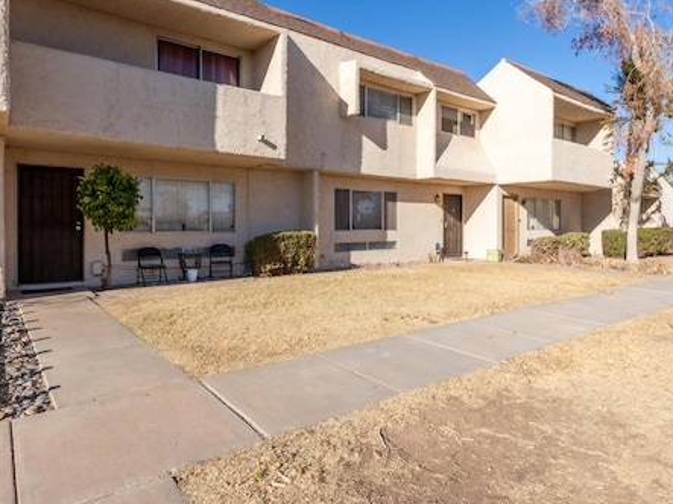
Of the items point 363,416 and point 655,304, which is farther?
point 655,304

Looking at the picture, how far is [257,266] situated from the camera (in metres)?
11.8

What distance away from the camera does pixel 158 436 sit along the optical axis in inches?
129

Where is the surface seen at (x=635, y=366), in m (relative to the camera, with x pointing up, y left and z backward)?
(-1.30, -3.44, -4.98)

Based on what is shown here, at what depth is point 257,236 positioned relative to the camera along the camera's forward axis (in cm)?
1244

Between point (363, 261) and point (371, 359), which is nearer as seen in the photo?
point (371, 359)

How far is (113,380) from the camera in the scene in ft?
14.3

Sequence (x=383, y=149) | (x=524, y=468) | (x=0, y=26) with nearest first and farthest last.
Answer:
(x=524, y=468) → (x=0, y=26) → (x=383, y=149)

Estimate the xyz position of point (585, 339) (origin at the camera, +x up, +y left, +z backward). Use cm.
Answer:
(-120, -348, -604)

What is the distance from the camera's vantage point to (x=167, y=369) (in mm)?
4683

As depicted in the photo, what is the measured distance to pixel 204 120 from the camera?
9.57m

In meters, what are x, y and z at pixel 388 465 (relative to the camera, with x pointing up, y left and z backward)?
(-1.44, -0.35, -3.00)

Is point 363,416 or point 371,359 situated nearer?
point 363,416

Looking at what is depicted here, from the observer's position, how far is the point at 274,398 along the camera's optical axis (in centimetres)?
398

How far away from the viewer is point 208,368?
186 inches

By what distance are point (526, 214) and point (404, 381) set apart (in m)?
16.4

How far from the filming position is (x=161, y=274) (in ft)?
35.8

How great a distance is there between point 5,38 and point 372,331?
7.19 meters

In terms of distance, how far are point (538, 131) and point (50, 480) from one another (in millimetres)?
17112

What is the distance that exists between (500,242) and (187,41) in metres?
13.2

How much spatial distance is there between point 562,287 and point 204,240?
30.3ft

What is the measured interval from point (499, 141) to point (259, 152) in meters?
11.0

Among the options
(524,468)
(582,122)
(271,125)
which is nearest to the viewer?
(524,468)
